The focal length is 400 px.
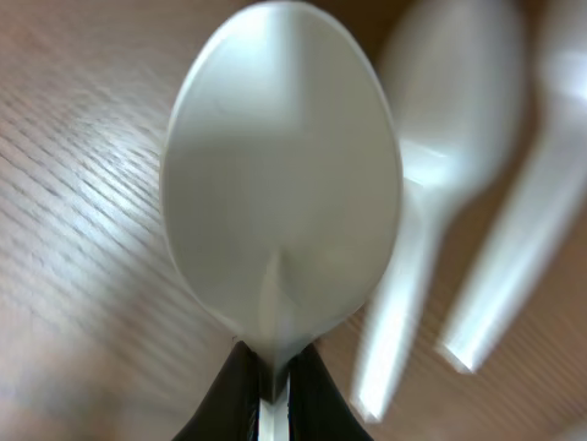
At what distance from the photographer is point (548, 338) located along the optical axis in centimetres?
18.8

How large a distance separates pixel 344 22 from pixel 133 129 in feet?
0.240

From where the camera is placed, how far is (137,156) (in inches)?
5.07

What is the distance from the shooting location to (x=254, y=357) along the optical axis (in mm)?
83

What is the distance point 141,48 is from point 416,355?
166 mm

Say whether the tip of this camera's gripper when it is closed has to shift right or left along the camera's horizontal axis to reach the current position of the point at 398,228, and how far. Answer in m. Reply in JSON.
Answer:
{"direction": "right", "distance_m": 0.046}

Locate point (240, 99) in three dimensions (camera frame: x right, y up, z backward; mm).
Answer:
(-16, 37, -121)

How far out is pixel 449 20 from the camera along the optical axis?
4.84 inches

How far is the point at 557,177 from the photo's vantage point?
0.496ft

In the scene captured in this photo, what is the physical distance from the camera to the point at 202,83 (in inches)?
4.73

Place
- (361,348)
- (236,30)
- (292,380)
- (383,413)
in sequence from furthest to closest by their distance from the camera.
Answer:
(383,413) > (361,348) > (236,30) > (292,380)

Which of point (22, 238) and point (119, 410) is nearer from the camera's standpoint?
point (22, 238)

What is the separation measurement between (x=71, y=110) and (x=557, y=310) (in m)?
0.209

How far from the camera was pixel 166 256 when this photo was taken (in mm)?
146

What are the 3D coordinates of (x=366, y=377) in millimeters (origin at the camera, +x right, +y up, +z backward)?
(33, -72, -184)

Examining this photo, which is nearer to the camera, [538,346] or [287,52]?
[287,52]

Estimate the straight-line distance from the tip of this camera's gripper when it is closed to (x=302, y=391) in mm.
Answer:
30

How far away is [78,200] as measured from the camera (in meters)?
0.133

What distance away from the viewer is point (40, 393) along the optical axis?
6.61 inches

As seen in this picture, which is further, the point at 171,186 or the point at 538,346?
the point at 538,346

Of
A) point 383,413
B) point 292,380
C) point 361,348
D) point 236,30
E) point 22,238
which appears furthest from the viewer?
point 383,413

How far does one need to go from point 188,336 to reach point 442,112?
12.9 centimetres

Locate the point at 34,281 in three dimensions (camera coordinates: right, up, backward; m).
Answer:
(-0.098, -0.023, -0.144)

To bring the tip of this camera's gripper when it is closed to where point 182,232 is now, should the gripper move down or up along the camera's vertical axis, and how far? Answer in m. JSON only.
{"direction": "up", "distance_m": 0.030}

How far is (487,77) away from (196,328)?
0.462 feet

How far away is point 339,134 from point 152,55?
0.063m

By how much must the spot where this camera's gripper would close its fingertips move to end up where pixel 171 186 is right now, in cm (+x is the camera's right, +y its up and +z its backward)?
(-3.4, 4.5, -3.7)
